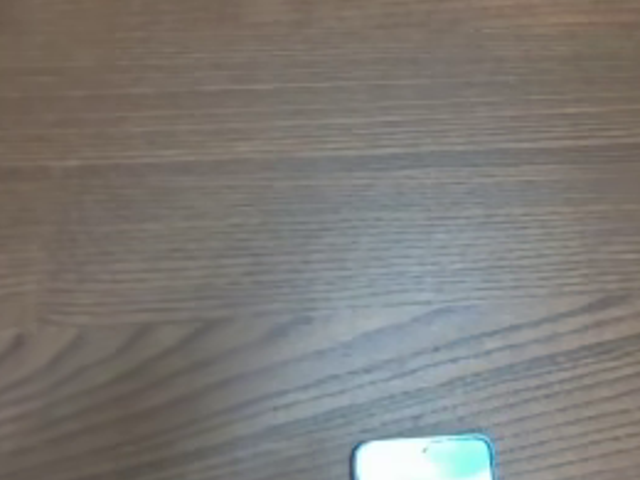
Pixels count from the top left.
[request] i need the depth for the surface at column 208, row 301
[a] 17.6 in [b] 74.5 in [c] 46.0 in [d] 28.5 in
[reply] a
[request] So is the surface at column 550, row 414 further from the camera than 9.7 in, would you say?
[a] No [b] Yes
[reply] b
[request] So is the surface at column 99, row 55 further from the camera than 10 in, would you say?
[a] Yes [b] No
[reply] a
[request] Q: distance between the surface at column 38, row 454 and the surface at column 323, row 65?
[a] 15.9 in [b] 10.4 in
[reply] b
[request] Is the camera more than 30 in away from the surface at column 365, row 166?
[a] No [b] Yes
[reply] a
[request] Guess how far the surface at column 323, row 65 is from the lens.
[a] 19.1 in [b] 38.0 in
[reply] a
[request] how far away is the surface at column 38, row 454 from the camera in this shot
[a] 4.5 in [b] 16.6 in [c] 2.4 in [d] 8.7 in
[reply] b
